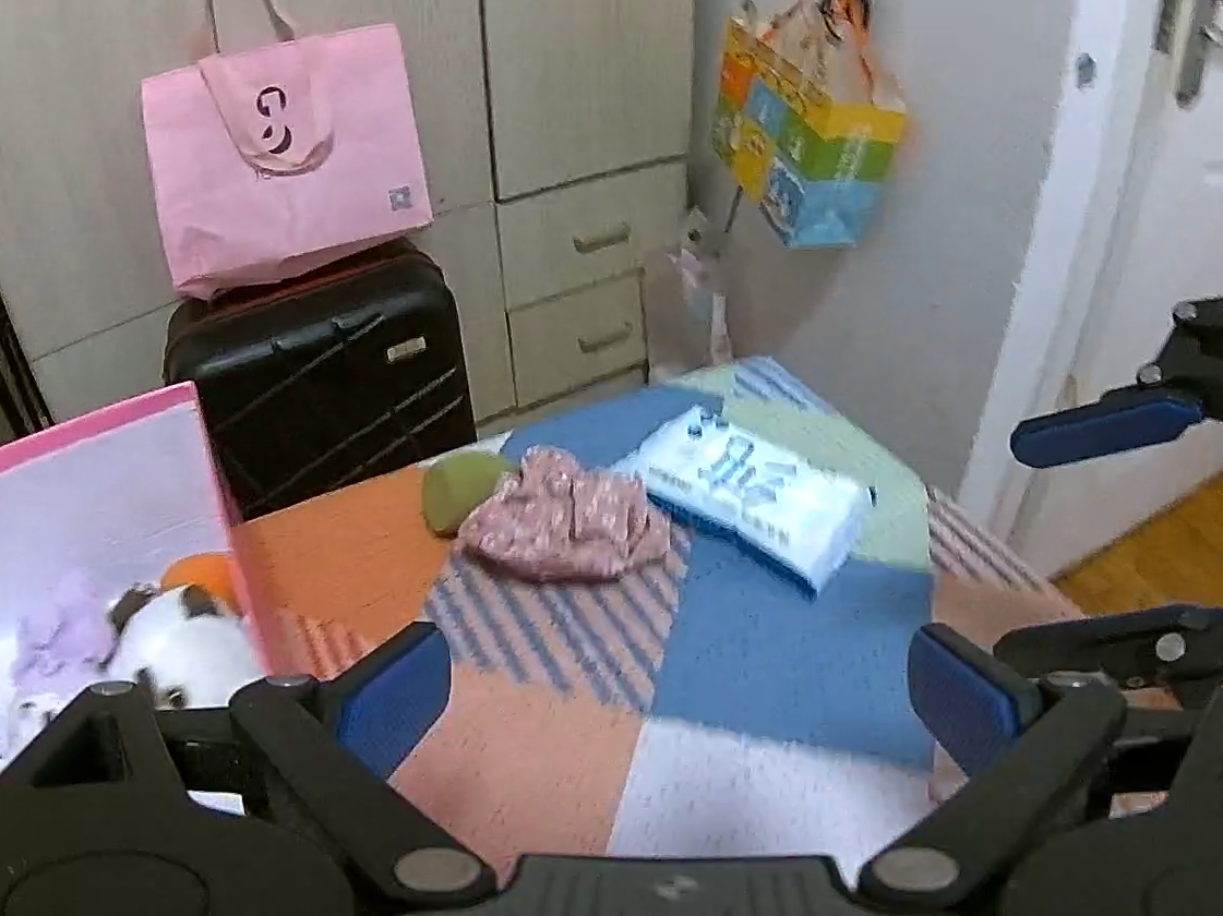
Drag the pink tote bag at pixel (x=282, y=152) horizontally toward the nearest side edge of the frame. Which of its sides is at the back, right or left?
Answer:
right
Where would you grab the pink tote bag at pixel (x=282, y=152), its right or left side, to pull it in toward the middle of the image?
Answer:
right
